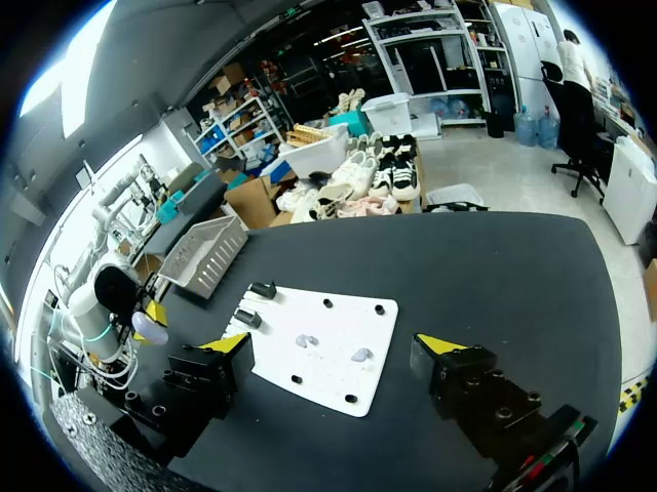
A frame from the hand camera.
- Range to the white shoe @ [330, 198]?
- 86.1 centimeters
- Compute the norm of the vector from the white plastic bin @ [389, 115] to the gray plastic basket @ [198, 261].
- 127.8 centimeters
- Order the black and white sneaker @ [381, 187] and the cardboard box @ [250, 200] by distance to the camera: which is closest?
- the black and white sneaker
